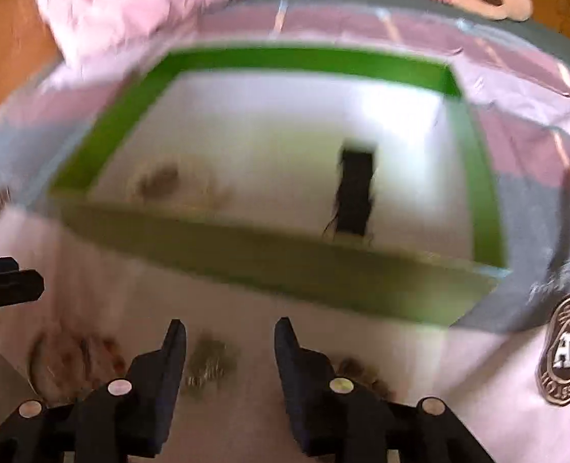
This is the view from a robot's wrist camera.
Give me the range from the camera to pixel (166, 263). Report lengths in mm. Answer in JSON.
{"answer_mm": 204}

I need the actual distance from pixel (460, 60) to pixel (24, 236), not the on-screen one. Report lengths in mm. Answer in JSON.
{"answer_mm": 617}

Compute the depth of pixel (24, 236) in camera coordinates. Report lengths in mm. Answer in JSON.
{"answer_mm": 237}

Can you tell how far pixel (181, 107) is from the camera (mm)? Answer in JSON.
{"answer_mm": 313}

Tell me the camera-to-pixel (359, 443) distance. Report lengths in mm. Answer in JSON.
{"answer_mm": 55}

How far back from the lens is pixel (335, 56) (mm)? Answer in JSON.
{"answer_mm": 247}

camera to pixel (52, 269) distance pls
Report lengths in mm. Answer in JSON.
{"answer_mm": 212}

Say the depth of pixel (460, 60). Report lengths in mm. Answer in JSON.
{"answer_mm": 372}

